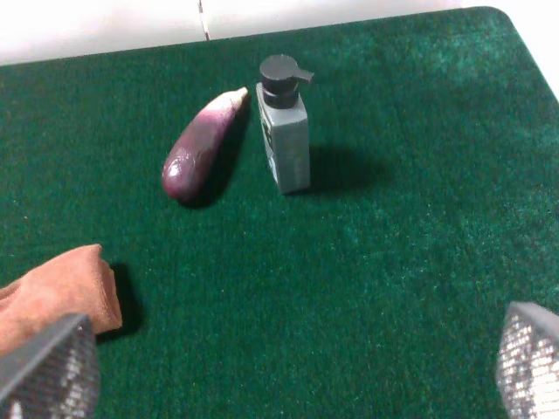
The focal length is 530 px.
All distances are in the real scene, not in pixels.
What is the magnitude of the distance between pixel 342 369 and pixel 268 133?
0.22 meters

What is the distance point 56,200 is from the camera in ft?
1.83

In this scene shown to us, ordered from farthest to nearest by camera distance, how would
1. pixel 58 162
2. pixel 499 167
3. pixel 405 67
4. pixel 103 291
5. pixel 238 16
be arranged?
pixel 238 16
pixel 405 67
pixel 58 162
pixel 499 167
pixel 103 291

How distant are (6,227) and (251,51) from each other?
13.74 inches

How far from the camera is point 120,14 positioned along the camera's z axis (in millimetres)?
711

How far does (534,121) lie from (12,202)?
0.56 m

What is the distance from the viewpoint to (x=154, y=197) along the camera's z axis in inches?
21.71

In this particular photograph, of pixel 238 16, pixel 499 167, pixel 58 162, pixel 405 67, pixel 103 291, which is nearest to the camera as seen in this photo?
pixel 103 291

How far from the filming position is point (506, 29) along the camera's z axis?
2.204ft

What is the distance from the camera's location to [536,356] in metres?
0.10

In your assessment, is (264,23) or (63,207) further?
(264,23)

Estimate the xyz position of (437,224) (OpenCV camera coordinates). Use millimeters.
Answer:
(149, 14, 511)

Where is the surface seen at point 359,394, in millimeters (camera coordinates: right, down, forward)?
(62, 146, 424)

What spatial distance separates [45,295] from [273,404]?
21.0 centimetres

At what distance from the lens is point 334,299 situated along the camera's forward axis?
0.47 meters

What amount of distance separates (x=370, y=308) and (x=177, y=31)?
0.47 m

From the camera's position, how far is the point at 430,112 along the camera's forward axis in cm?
59.7

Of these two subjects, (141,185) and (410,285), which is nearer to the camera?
(410,285)

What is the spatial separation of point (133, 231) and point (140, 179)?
66mm

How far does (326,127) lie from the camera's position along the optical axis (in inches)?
23.33

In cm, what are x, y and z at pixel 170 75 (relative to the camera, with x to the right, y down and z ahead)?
(-13.6, -16.6, 65.8)

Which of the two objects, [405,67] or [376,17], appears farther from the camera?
[376,17]

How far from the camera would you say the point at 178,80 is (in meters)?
0.65
